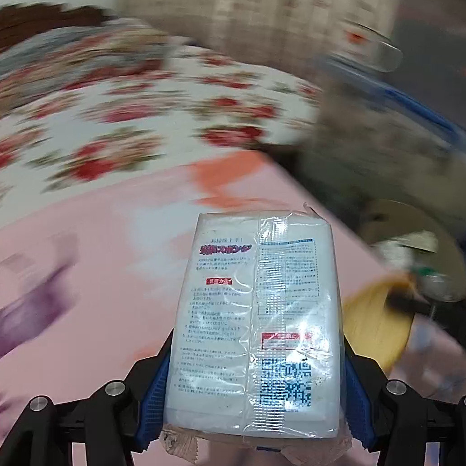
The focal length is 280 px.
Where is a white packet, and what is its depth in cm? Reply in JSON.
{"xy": [259, 320], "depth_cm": 9.5}
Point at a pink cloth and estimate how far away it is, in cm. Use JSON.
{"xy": [60, 279], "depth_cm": 23.4}
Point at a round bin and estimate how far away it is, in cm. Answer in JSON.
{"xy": [413, 239], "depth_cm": 45.0}
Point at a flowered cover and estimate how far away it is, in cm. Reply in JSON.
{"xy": [92, 116], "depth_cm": 63.3}
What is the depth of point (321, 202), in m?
0.628
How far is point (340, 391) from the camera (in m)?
0.081
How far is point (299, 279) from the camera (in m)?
0.104
